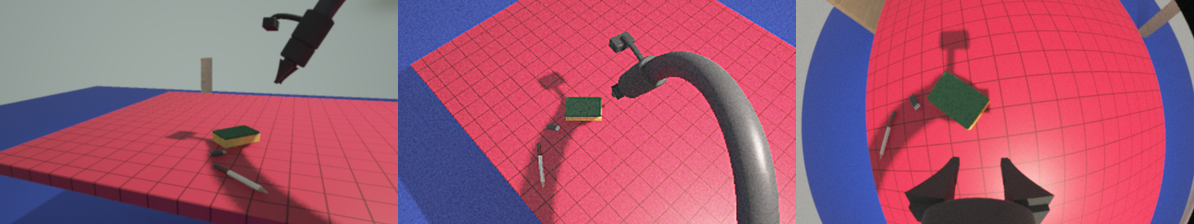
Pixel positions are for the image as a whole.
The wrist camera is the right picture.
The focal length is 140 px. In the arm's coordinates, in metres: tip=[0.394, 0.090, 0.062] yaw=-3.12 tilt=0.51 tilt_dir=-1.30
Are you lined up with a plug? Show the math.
Plug: pixel (914, 102)
Going straight down, the gripper lands at: (990, 144)
Error right in the image ≈ -0.162 m
Error up in the image ≈ 0.084 m
Image right, in the arm's axes = (cos(yaw), sin(yaw)) = (cos(-3.12), sin(-3.12)) = (-1.000, -0.022)
Image up, in the arm's axes = (-sin(yaw), cos(yaw)) = (0.022, -1.000)
Move = error right × image right + error up × image up = -0.162 × (-1.000, -0.022) + 0.084 × (0.022, -1.000) = (0.164, -0.080) m
Target = tip + move = (0.394, 0.090) + (0.164, -0.080) = (0.558, 0.010) m
Distance to move = √(0.164² + (-0.080)²) = 0.182 m
Lined up (within 0.02 m)? 0.182 ≥ 0.02, so no
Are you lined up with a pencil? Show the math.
Pencil: pixel (887, 133)
Going straight down, the gripper lands at: (990, 144)
Error right in the image ≈ -0.244 m
Error up in the image ≈ 0.013 m
Image right, in the arm's axes = (cos(yaw), sin(yaw)) = (cos(-3.12), sin(-3.12)) = (-1.000, -0.022)
Image up, in the arm's axes = (-sin(yaw), cos(yaw)) = (0.022, -1.000)
Move = error right × image right + error up × image up = -0.244 × (-1.000, -0.022) + 0.013 × (0.022, -1.000) = (0.244, -0.008) m
Target = tip + move = (0.394, 0.090) + (0.244, -0.008) = (0.638, 0.082) m
Distance to move = √(0.244² + (-0.008)²) = 0.244 m
Lined up (within 0.02 m)? 0.244 ≥ 0.02, so no
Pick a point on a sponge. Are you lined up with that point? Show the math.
Sponge: pixel (958, 100)
Going straight down, the gripper lands at: (990, 144)
Error right in the image ≈ -0.057 m
Error up in the image ≈ 0.079 m
Image right, in the arm's axes = (cos(yaw), sin(yaw)) = (cos(-3.12), sin(-3.12)) = (-1.000, -0.022)
Image up, in the arm's axes = (-sin(yaw), cos(yaw)) = (0.022, -1.000)
Move = error right × image right + error up × image up = -0.057 × (-1.000, -0.022) + 0.079 × (0.022, -1.000) = (0.059, -0.078) m
Target = tip + move = (0.394, 0.090) + (0.059, -0.078) = (0.453, 0.012) m
Distance to move = √(0.059² + (-0.078)²) = 0.098 m
Lined up (within 0.02 m)? 0.098 ≥ 0.02, so no
